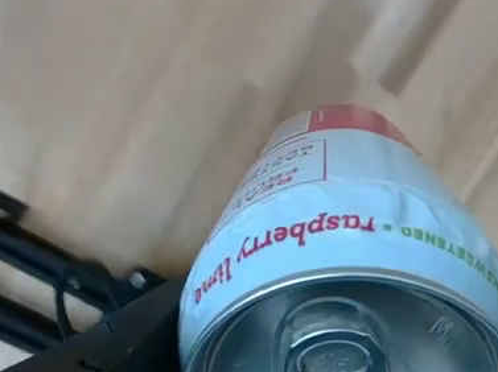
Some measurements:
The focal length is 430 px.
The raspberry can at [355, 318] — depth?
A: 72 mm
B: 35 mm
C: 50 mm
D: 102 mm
A
